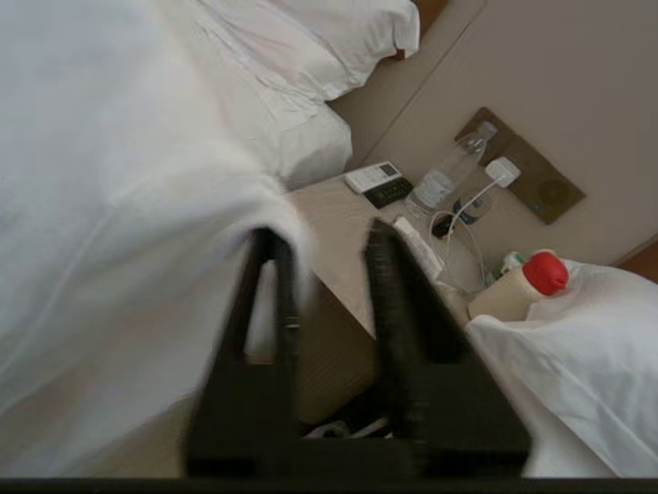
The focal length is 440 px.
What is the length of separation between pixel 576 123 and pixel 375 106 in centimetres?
43.4

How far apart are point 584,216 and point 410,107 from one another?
437mm

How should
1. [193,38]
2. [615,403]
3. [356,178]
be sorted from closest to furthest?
1. [615,403]
2. [193,38]
3. [356,178]

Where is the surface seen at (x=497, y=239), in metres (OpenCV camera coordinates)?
(0.376, -0.018, 1.018)

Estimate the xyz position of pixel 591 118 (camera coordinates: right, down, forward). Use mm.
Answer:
(491, -243, 855)

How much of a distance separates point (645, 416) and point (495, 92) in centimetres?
65.9

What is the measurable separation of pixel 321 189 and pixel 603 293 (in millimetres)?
488

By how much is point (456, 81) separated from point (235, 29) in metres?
0.479

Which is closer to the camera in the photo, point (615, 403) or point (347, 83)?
point (615, 403)

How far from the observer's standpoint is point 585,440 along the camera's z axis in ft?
1.754

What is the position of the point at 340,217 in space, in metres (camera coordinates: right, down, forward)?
(0.018, -0.056, 0.828)

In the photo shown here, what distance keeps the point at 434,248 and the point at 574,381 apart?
459 millimetres

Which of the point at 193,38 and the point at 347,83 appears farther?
the point at 347,83

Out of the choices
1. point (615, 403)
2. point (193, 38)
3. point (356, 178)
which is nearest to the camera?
point (615, 403)

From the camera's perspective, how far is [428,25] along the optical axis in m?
0.960

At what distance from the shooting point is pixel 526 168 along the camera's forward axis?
0.938 meters

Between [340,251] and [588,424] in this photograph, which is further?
[340,251]

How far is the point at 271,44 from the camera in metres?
0.848

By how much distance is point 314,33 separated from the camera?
2.953 feet

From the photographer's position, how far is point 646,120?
0.814 meters

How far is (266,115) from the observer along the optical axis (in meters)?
0.772

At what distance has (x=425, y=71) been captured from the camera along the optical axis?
0.997m

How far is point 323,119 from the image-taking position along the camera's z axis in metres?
0.902
